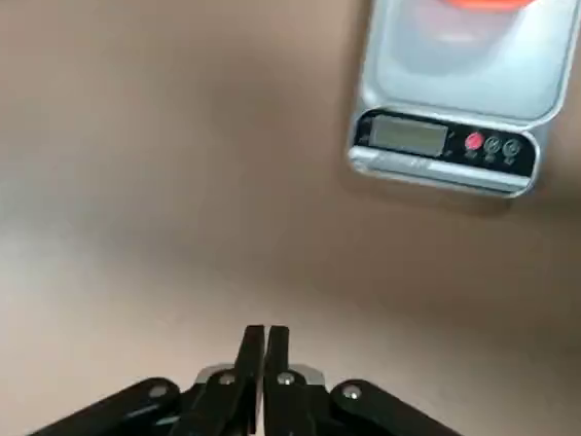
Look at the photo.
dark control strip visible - Yes
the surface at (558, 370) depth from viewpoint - 34 centimeters
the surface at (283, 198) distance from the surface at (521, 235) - 20 centimeters
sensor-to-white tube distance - White tube not found
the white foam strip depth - Can't see any white foam strip
